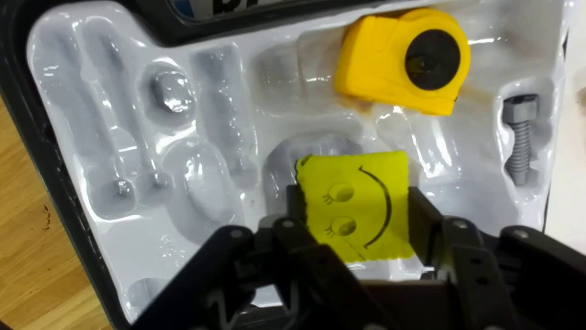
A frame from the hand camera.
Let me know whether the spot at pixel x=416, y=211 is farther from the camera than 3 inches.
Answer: Yes
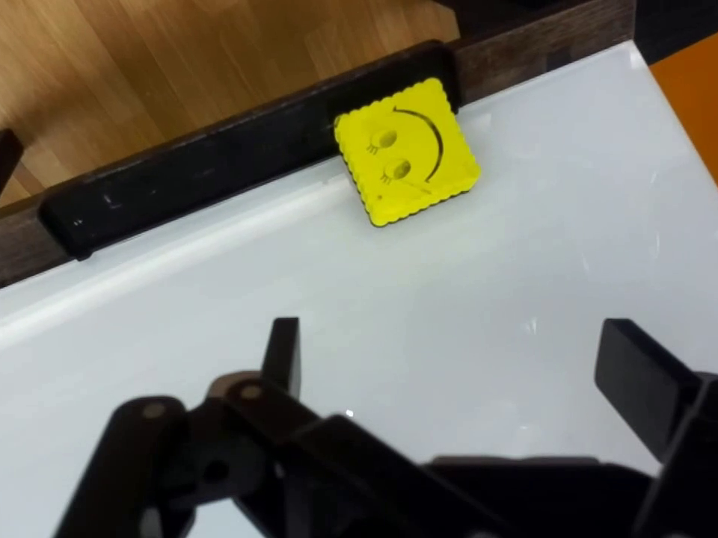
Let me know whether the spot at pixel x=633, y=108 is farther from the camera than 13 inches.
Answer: No
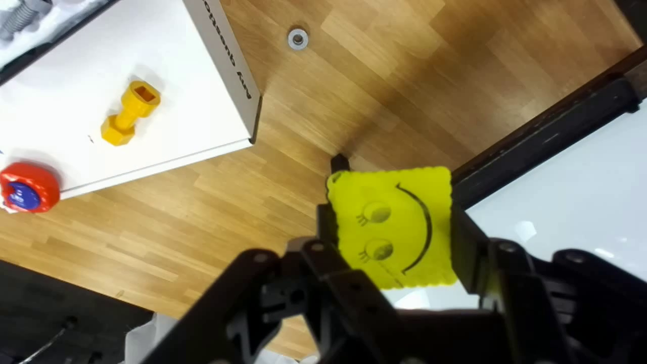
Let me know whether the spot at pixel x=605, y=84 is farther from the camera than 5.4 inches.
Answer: Yes
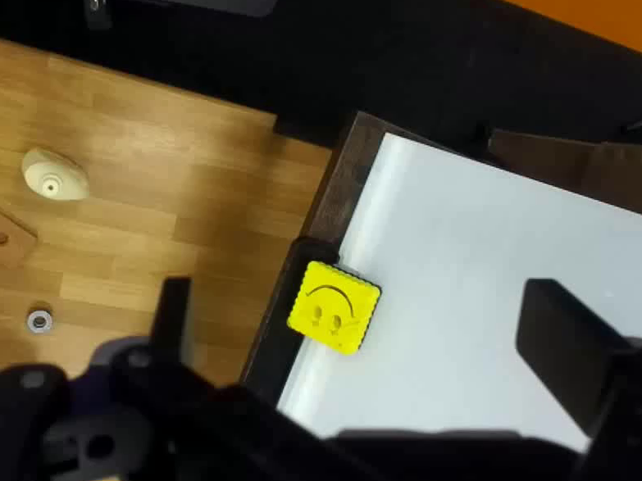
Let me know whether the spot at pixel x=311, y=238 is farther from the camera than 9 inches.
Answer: Yes
